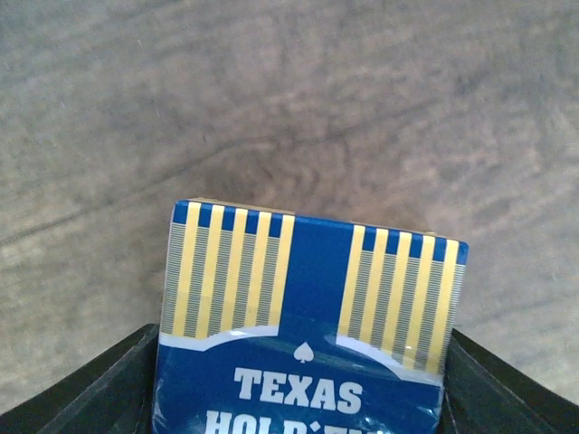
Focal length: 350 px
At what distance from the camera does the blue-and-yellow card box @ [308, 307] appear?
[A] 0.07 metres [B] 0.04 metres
[A]
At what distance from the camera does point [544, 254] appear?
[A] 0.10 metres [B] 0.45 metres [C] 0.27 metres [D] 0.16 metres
[A]
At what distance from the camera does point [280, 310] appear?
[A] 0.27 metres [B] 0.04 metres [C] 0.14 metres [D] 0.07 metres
[D]
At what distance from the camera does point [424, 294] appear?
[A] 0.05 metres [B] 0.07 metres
[B]
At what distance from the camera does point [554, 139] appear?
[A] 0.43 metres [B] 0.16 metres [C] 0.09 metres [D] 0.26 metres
[C]
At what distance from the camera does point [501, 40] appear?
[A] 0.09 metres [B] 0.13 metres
[A]
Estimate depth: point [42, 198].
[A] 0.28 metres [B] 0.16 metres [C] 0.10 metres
[C]
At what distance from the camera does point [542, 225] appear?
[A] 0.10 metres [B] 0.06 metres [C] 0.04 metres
[A]
